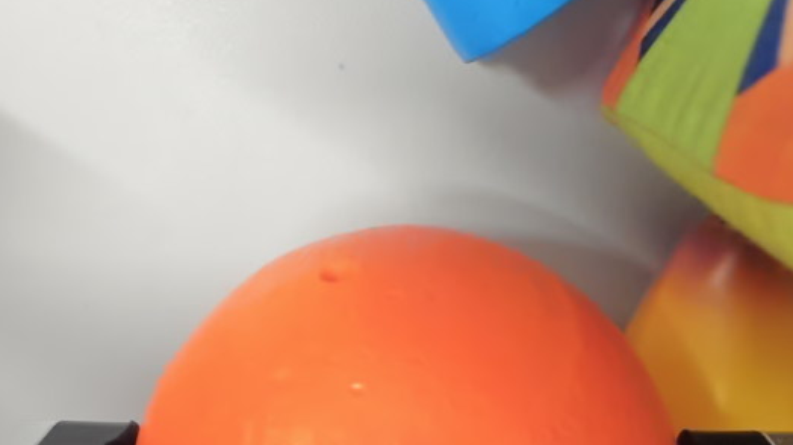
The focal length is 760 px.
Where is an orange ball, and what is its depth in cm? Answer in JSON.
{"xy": [404, 421], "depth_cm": 7.9}
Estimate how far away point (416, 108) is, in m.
0.133
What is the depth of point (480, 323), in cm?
8.6
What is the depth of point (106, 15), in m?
0.129
